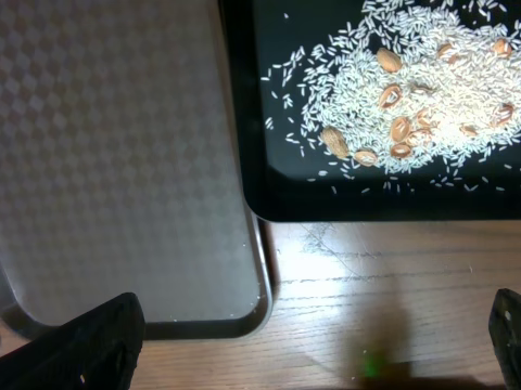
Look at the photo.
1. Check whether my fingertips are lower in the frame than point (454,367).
No.
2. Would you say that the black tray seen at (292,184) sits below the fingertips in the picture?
No.
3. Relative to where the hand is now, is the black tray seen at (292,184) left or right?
Left.
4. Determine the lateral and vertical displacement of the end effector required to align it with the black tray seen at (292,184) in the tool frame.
Left by 0.6 inches, down by 1.8 inches.
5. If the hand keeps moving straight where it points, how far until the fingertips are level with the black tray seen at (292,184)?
~8.0 inches.
